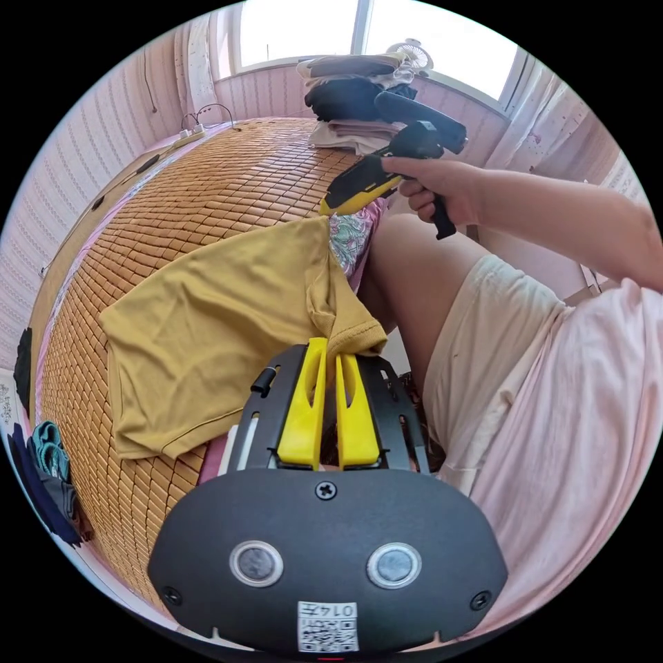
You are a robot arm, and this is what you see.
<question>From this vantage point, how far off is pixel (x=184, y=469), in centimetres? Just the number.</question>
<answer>23.7</answer>
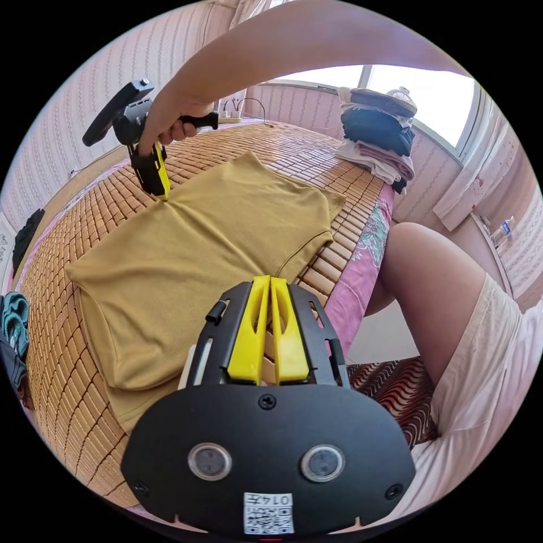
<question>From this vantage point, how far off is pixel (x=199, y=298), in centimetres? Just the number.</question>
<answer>23.1</answer>
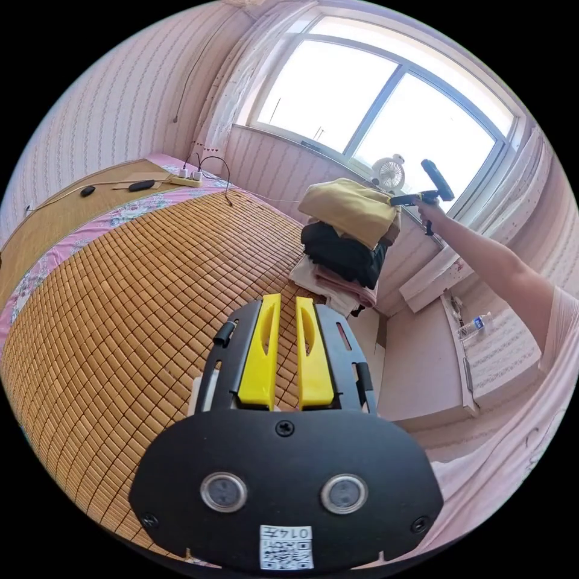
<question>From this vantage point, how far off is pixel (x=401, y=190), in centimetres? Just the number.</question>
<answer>123.7</answer>
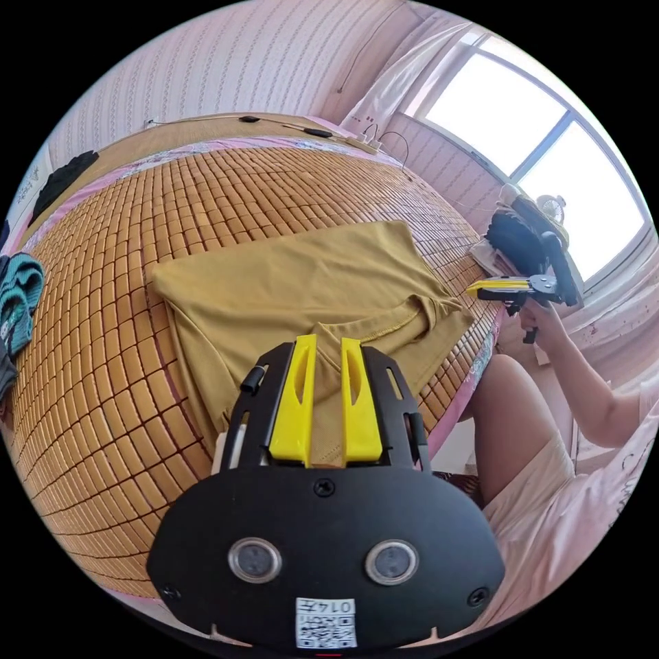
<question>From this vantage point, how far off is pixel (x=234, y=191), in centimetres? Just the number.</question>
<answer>40.8</answer>
